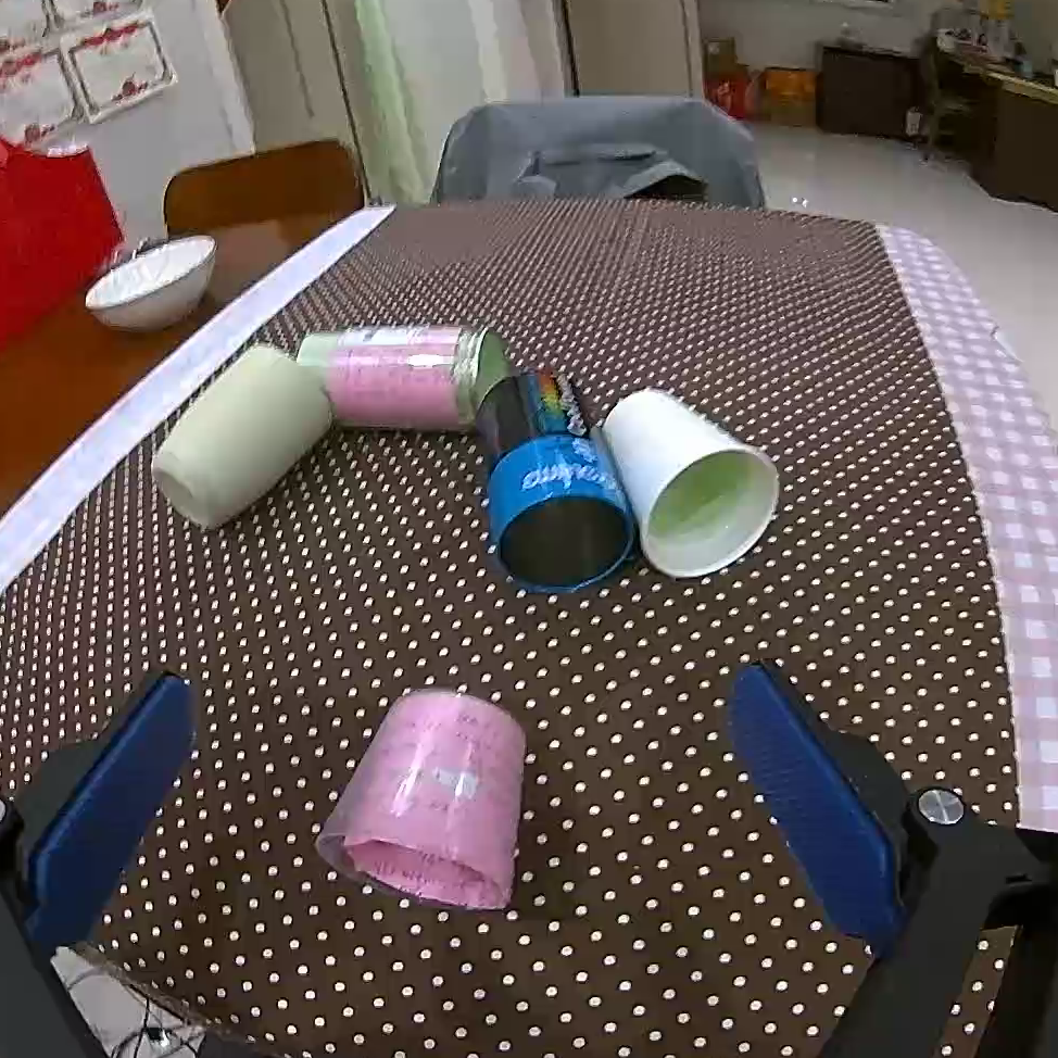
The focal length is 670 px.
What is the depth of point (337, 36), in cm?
199.9
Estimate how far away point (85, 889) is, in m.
0.07
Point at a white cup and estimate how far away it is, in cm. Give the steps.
Pixel: (703, 494)
Edge pixels: (669, 394), (728, 564)
Size in pixels = sqrt((728 - 669)^2 + (564 - 394)^2) = 180 px
Actual size ≈ 9.2 cm
Distance = focal length * actual size / size in pixels = 670 * 9.2 / 180 = 34.2 cm
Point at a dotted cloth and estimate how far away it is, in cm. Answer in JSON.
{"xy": [660, 980], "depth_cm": 18.2}
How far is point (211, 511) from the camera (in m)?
0.38
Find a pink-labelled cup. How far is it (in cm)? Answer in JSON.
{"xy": [425, 818], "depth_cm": 19.5}
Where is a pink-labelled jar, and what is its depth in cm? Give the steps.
Pixel: (389, 377)
Edge pixels: (402, 327), (402, 427)
Size in pixels = 427 - 327 = 100 px
Actual size ≈ 6.3 cm
Distance = focal length * actual size / size in pixels = 670 * 6.3 / 100 = 42.2 cm
